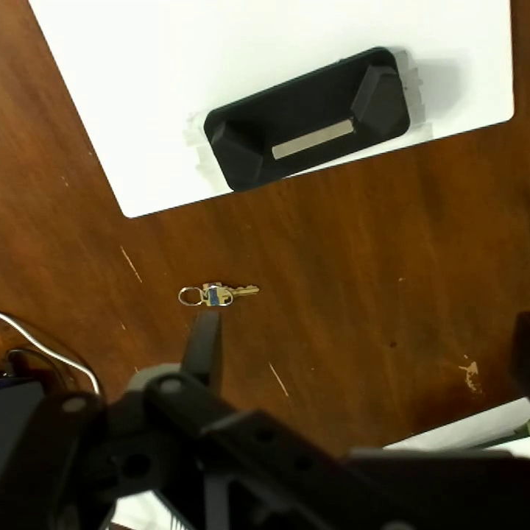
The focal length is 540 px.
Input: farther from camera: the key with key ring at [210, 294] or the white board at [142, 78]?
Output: the key with key ring
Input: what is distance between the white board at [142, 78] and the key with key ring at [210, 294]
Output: 18.3 centimetres
